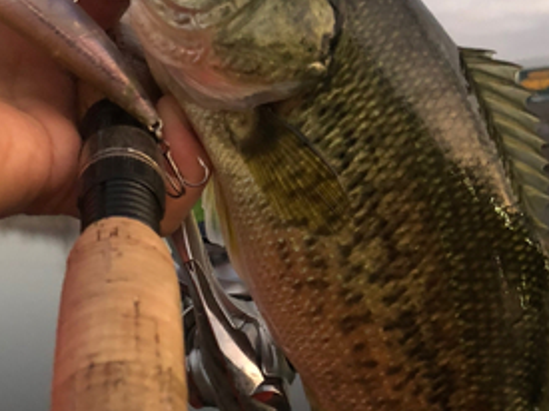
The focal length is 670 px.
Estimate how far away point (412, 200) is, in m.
0.19
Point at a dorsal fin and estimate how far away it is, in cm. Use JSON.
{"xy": [510, 126], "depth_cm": 21.2}
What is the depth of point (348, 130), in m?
0.19
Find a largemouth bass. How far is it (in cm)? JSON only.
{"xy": [372, 236], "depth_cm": 18.9}
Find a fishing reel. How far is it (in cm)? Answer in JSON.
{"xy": [230, 346], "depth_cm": 24.2}
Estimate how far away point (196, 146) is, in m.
0.20
